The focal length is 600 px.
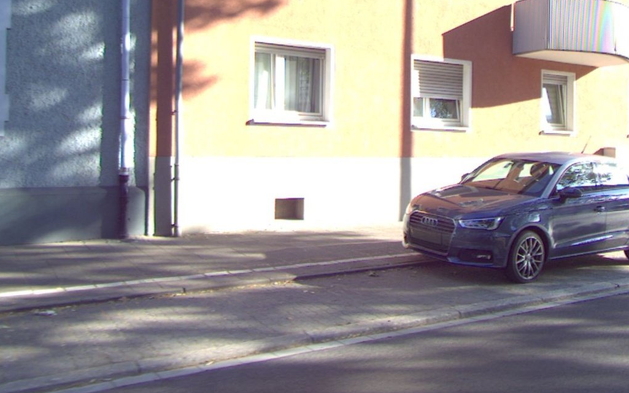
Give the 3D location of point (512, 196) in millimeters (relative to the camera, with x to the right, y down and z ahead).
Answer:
(2305, -14, 7148)

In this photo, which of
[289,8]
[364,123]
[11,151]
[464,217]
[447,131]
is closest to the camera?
[464,217]

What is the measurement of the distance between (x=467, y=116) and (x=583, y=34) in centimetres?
290

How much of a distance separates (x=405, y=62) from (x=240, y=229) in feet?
14.7

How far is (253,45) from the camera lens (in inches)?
387

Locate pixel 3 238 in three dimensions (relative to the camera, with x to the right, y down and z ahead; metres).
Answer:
(-4.12, 0.53, 8.02)

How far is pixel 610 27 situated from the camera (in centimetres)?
1275

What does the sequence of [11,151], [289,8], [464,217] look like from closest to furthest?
[464,217], [11,151], [289,8]

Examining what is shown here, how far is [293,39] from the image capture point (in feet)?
33.1

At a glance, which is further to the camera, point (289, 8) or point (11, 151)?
point (289, 8)

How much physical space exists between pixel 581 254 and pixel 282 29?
562 cm

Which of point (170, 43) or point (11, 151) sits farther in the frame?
point (170, 43)

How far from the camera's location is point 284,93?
10539 mm

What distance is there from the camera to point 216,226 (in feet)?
31.1

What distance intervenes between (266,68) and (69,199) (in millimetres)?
3784

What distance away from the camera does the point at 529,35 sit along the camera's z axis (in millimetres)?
12293

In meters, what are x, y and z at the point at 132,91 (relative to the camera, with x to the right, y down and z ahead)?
(-2.68, -1.48, 8.77)

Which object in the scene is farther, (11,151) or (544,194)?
(11,151)

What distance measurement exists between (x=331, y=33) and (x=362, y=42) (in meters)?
0.68

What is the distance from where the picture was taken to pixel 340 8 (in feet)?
34.4

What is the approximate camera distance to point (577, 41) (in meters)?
12.4

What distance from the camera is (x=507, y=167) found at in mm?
9057

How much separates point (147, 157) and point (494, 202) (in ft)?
16.2
